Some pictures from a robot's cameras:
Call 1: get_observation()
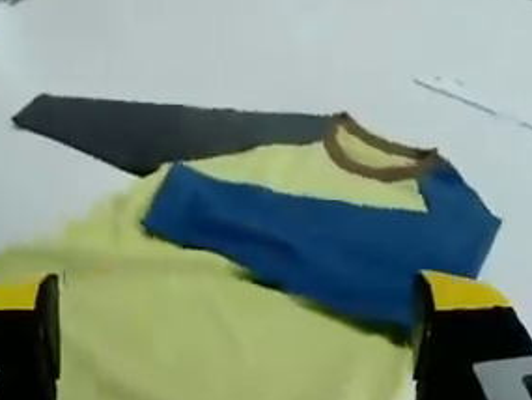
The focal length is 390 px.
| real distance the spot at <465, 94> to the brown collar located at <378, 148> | 0.193 m |
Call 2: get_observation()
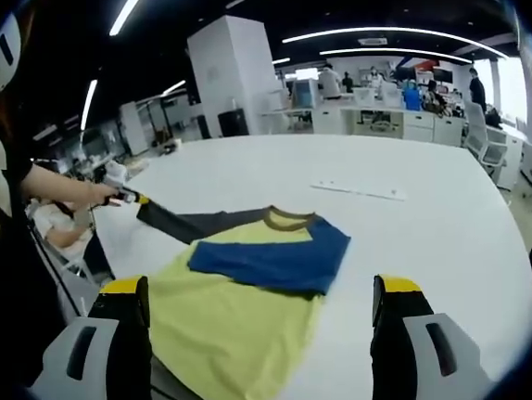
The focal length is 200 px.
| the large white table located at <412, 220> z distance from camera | 0.368 m |
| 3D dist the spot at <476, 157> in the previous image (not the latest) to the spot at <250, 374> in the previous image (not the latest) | 0.334 m |
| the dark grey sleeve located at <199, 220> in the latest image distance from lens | 0.552 m |
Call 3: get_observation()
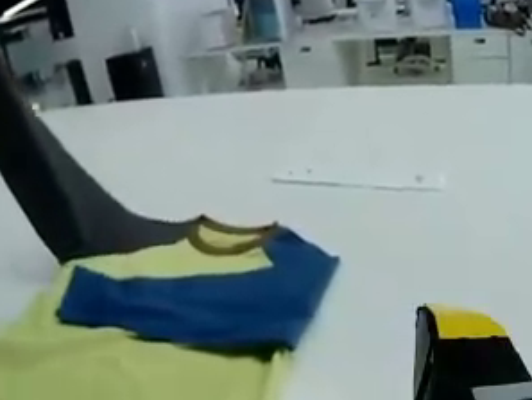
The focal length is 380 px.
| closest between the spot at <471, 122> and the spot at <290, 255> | the spot at <290, 255> |
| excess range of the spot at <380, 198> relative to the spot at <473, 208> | 0.076 m |
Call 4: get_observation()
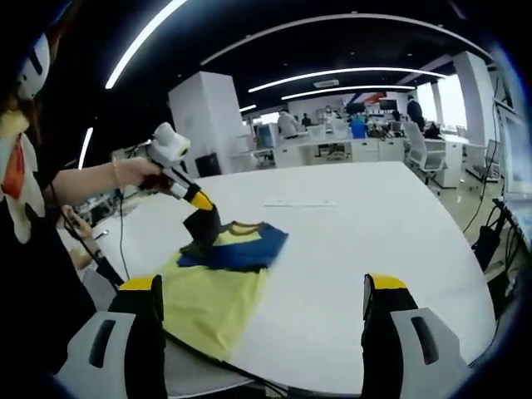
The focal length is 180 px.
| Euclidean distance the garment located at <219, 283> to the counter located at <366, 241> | 0.380 m |
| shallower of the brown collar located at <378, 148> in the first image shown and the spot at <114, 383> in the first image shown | the spot at <114, 383> in the first image shown |
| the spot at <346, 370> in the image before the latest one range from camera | 0.319 m |
